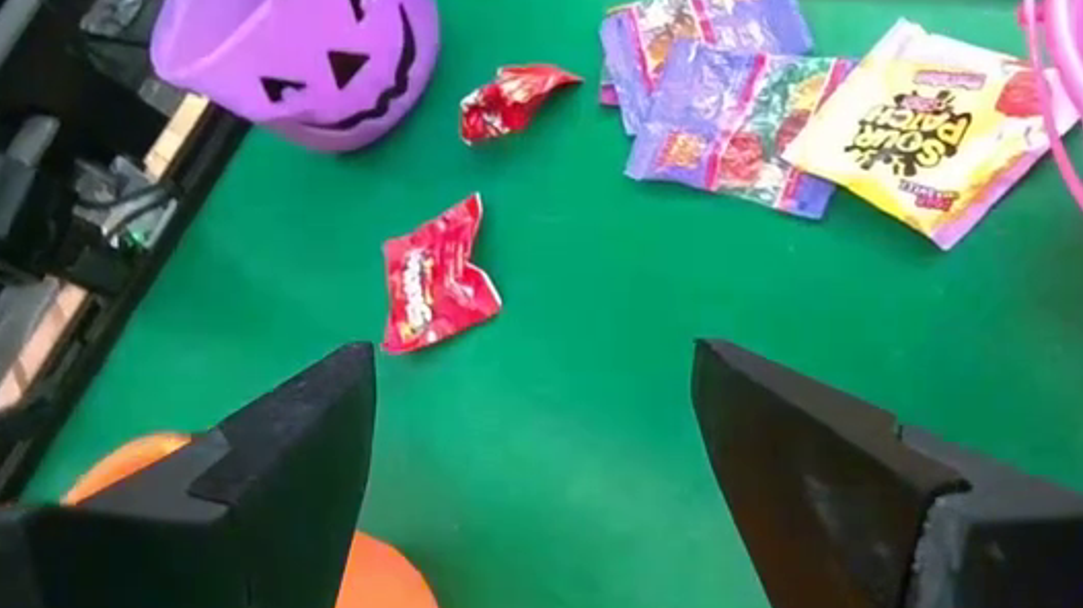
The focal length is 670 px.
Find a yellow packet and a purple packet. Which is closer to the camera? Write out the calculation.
Yellow packet: pixel (925, 138), depth ≈ 25.5 cm
Purple packet: pixel (738, 99), depth ≈ 31.2 cm
Comparison: 25.5 < 31.2
Closer to the camera: yellow packet
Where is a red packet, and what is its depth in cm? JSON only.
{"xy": [444, 300], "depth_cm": 36.7}
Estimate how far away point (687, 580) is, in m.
0.25
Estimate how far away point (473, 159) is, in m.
0.42
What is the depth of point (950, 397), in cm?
22.7
